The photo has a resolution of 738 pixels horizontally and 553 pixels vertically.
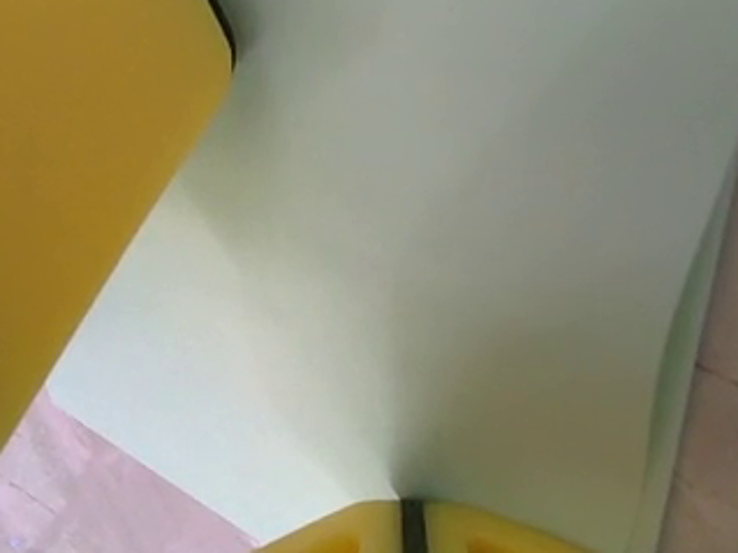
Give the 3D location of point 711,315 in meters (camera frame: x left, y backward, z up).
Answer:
(-0.023, -0.061, -0.003)

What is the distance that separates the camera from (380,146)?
0.073 meters

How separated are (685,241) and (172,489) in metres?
0.093

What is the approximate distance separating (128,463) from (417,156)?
86 mm

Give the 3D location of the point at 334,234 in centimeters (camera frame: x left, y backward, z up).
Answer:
(0.3, -8.2, 0.4)

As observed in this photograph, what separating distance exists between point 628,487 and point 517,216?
0.025 m

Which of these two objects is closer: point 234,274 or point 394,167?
point 394,167

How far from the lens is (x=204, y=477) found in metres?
0.124

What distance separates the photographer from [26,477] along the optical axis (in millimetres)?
172

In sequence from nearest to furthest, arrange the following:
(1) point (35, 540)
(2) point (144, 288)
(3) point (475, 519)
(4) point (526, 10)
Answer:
(4) point (526, 10) → (3) point (475, 519) → (2) point (144, 288) → (1) point (35, 540)

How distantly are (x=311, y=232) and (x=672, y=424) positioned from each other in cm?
3.5

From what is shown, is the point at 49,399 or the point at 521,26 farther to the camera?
the point at 49,399

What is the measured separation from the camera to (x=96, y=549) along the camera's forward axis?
166 mm

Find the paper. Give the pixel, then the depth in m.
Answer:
[463,114], 0.066 m

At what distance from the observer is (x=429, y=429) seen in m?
0.087

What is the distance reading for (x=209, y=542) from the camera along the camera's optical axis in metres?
0.133

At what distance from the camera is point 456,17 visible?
6.2cm

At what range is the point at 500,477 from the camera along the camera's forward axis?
3.30 inches
